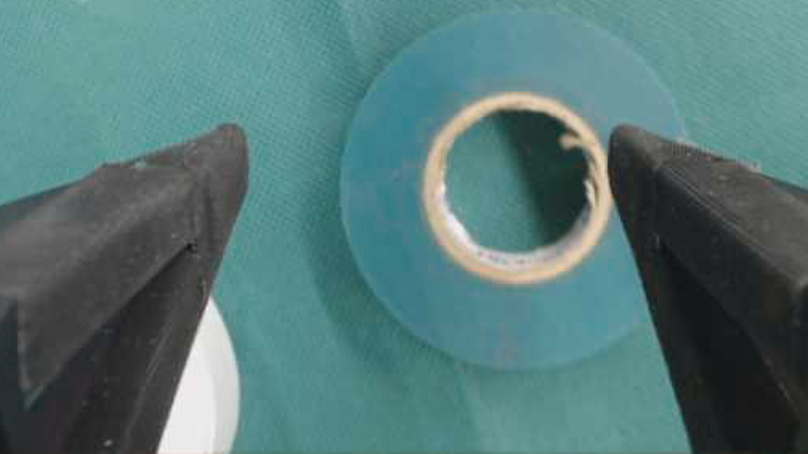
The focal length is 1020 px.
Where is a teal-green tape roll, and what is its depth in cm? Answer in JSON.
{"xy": [517, 300], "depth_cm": 22.1}
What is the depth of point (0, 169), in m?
0.24
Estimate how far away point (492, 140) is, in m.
0.23
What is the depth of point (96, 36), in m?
0.24
